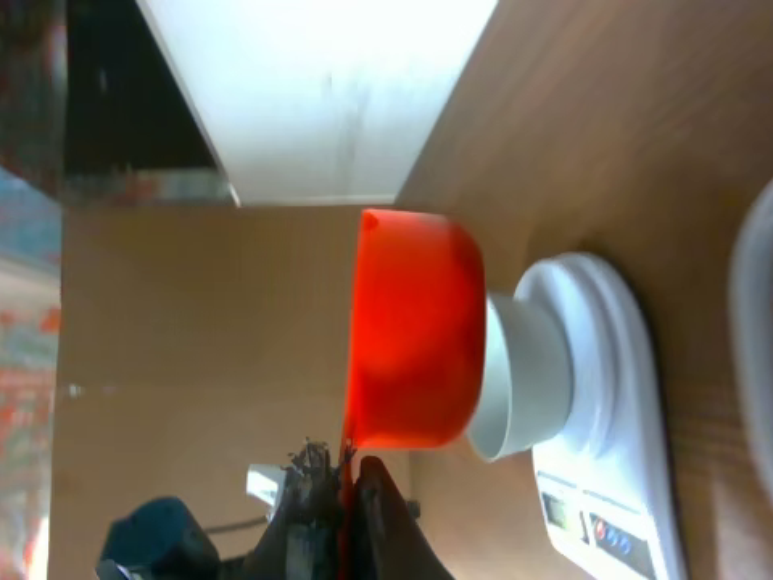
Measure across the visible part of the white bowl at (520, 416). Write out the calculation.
Real size: about 9.5 cm
Edge pixels: (514, 451), (536, 306)
Size in the image = sqrt((536 - 514)^2 + (451 - 306)^2) = 147 px
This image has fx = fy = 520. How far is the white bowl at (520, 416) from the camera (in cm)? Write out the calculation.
Distance = focal length * real size / size in the image = 520 * 9.5 / 147 = 33.6 cm
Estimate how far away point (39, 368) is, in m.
2.34
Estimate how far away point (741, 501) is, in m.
0.25
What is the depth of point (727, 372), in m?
0.26
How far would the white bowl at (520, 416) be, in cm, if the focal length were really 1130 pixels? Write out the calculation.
Distance = focal length * real size / size in the image = 1130 * 9.5 / 147 = 73.0 cm
